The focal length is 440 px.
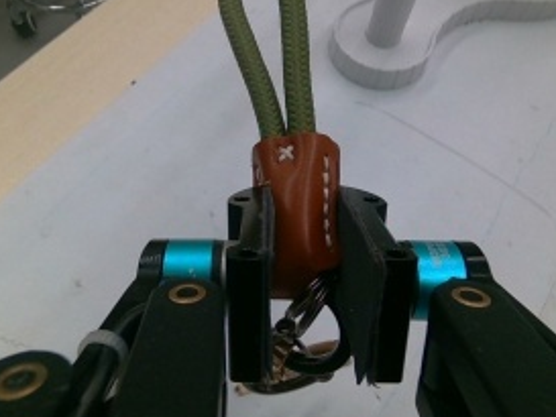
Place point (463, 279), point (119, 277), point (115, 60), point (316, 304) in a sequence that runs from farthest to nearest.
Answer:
point (115, 60) > point (119, 277) > point (316, 304) > point (463, 279)

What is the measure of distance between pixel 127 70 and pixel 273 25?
0.098 m

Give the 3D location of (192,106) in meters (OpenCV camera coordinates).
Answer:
(-0.049, -0.057, 0.247)

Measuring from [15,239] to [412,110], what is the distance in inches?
8.68

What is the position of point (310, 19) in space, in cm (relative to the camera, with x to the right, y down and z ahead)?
(2.0, -11.9, 27.6)

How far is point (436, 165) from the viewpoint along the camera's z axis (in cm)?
23.7

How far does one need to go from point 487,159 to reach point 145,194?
18.2 cm

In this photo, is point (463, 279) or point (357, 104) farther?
point (357, 104)

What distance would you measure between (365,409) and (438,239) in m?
0.088

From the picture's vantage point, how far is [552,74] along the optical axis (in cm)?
26.5

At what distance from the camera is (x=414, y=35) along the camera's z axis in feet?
0.836

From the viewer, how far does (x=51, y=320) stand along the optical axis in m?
0.198

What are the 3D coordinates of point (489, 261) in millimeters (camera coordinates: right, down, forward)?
(102, 25, 216)

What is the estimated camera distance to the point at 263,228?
8.7 centimetres

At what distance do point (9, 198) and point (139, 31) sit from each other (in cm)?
14.3

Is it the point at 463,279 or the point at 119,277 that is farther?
the point at 119,277

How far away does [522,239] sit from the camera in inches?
8.73

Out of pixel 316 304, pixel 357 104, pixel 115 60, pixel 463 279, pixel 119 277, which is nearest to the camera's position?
pixel 463 279

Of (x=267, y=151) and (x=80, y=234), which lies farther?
(x=80, y=234)

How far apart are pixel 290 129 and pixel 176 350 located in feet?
0.245

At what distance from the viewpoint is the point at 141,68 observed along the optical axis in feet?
0.924

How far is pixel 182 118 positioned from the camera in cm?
24.4

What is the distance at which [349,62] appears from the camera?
250 mm
